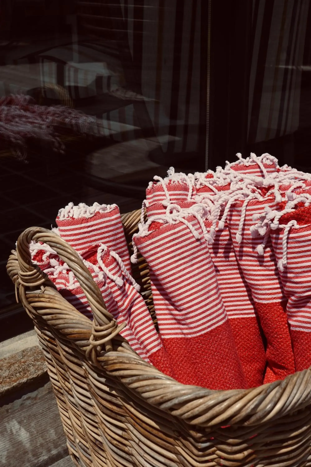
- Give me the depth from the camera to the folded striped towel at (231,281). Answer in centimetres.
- 122.5 cm
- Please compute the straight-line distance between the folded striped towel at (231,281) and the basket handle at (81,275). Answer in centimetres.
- 38.6 cm
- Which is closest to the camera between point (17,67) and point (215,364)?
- point (215,364)
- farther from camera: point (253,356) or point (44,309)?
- point (253,356)
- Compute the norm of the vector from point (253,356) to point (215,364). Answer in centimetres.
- 12.3 cm
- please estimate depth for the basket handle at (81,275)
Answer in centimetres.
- 91.7 cm
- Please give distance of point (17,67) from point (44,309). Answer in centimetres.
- 74.5 cm
